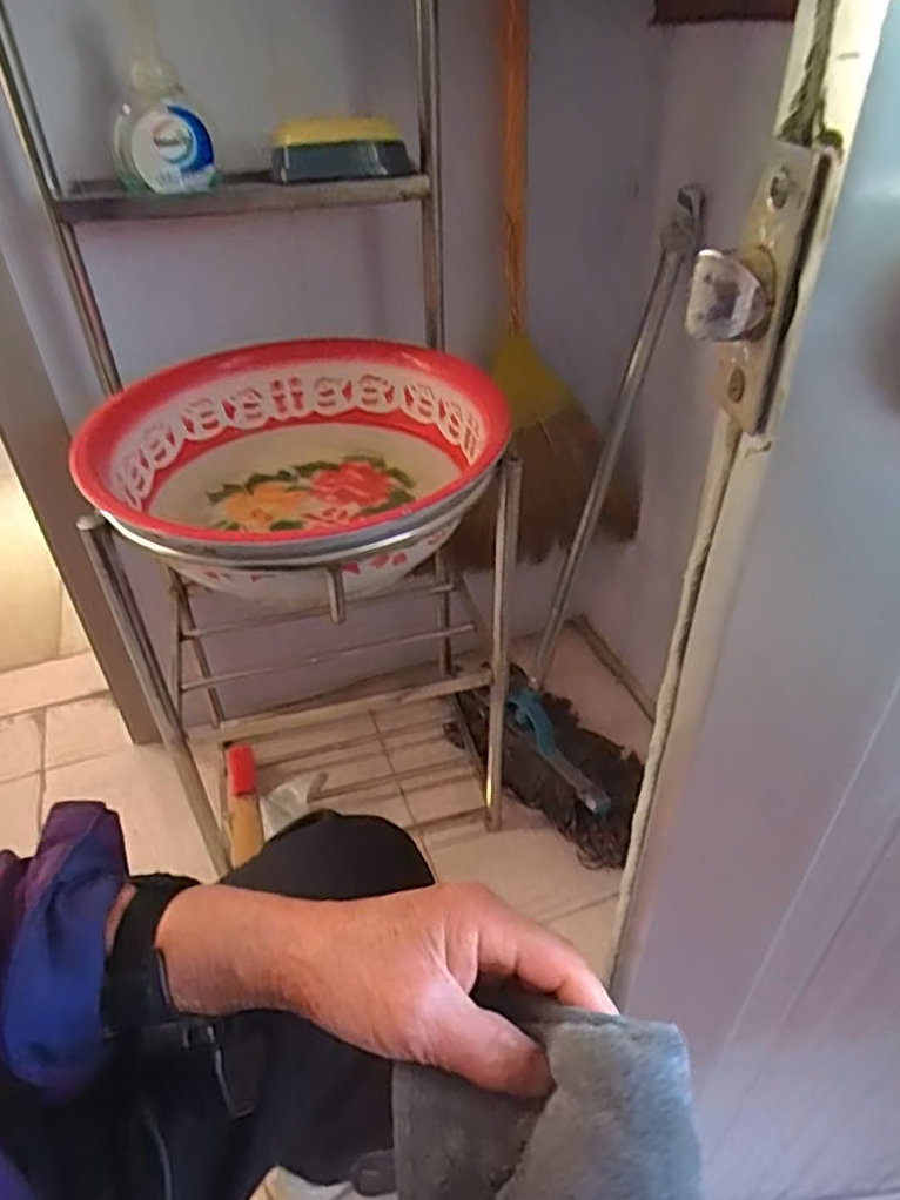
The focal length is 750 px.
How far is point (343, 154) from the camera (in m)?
0.714
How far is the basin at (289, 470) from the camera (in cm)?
73.4
